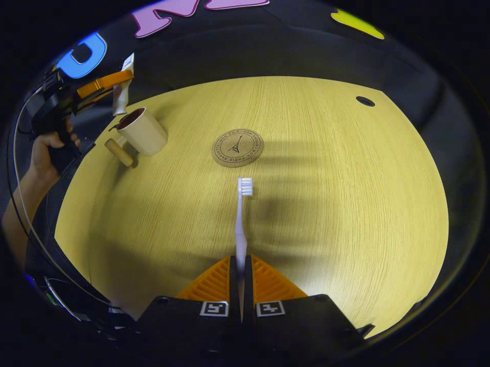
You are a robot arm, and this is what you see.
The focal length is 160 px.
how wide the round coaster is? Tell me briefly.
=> 9.1 cm
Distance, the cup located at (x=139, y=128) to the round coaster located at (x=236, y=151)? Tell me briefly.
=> It comes to 20.2 cm.
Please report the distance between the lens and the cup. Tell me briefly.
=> About 26.5 cm from the camera.
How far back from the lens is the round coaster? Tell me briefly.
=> 27.4 cm from the camera.
